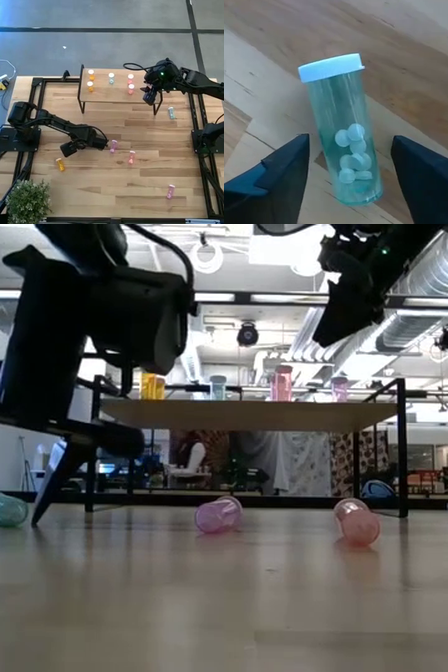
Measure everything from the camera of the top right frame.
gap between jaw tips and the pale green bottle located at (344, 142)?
15 millimetres

